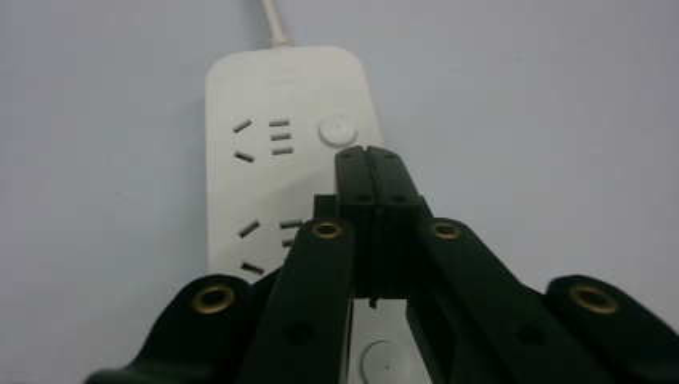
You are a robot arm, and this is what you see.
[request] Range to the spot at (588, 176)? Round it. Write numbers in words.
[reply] seventeen centimetres
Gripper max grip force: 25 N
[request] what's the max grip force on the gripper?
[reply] The gripper's max grip force is 25 N.
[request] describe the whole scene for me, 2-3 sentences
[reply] A white power strip with slotted outlets and round white buttons lies on a plain, light surface, with its cable running out of the top of the frame. A black gripper with its jaws together reaches in from the bottom and hides part of the strip.
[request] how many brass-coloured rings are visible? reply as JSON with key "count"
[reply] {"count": 4}
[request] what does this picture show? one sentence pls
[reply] A black gripper is in front of a white power strip on a plain, light surface.
